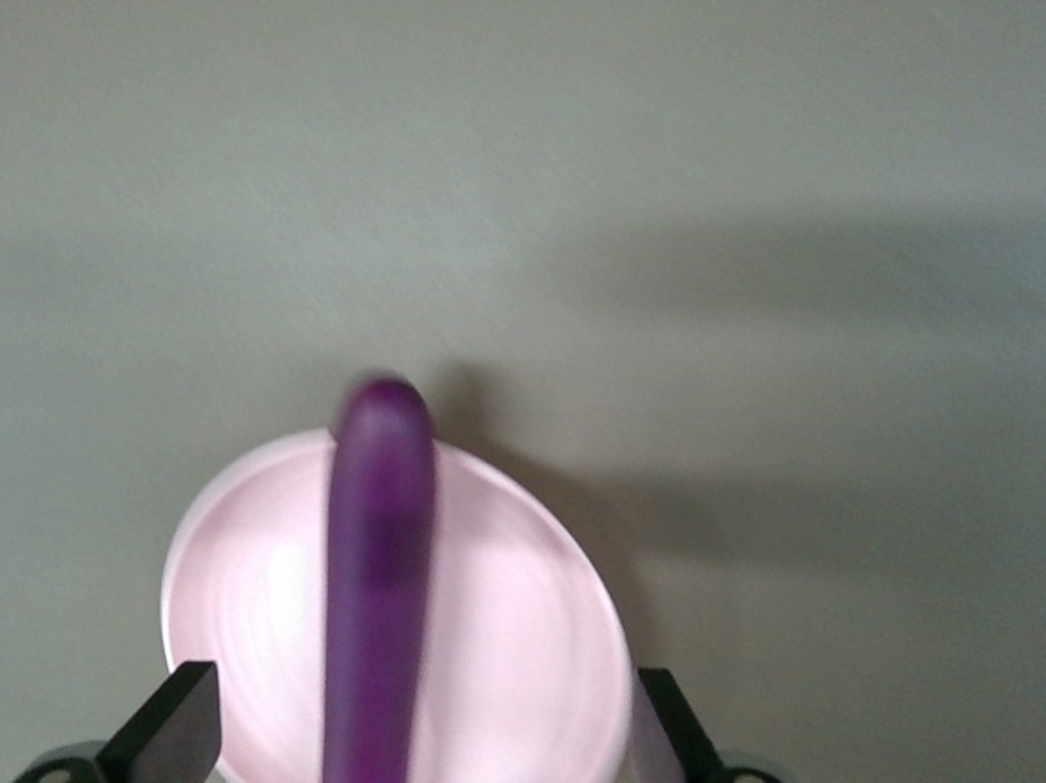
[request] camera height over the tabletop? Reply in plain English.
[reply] It's 268mm up.
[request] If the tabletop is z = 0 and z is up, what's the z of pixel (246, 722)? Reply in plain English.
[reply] It's 15mm up.
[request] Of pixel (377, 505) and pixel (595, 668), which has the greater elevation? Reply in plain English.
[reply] It's pixel (377, 505).
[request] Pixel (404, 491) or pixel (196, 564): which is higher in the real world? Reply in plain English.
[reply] It's pixel (404, 491).
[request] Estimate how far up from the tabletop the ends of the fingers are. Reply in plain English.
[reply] The tips are 129mm up.
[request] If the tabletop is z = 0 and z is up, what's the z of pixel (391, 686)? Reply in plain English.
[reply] Its height is 55mm.
